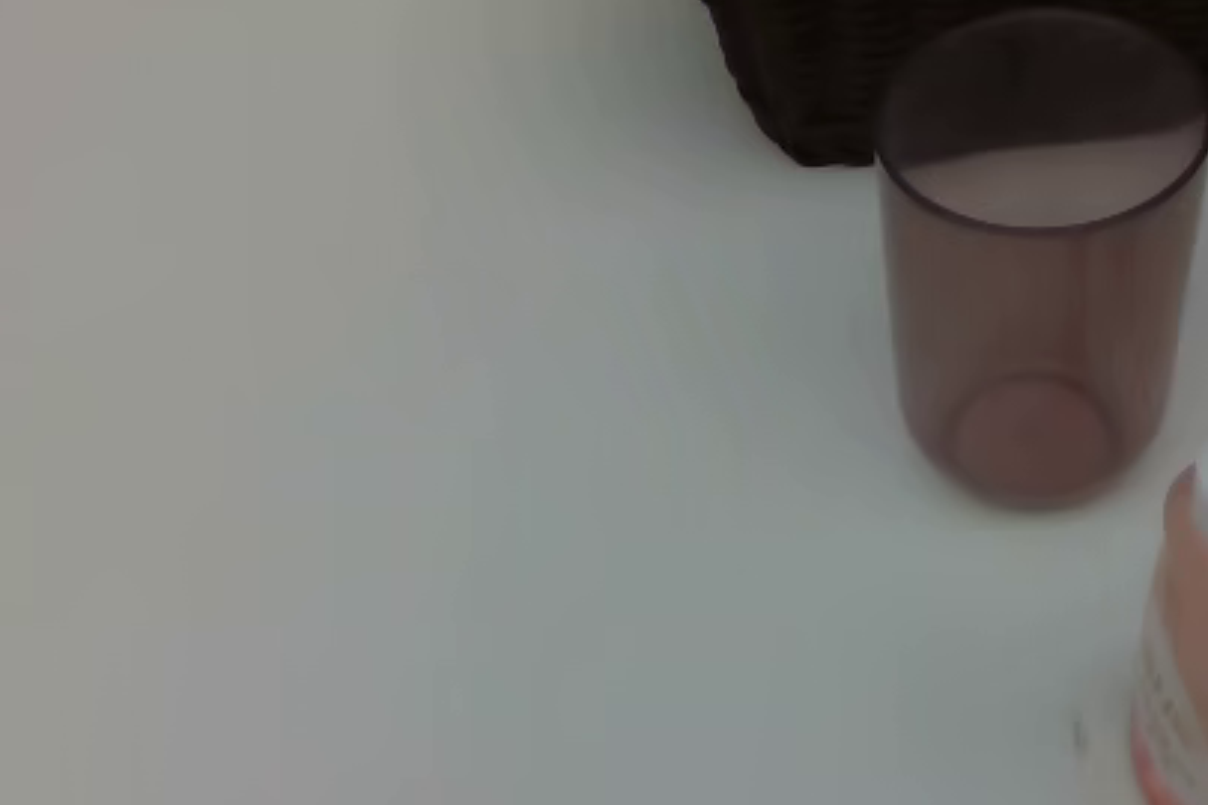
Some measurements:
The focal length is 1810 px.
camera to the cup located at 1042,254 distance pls around 364 mm
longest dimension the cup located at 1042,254 around 115 mm
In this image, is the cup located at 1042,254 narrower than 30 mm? nope
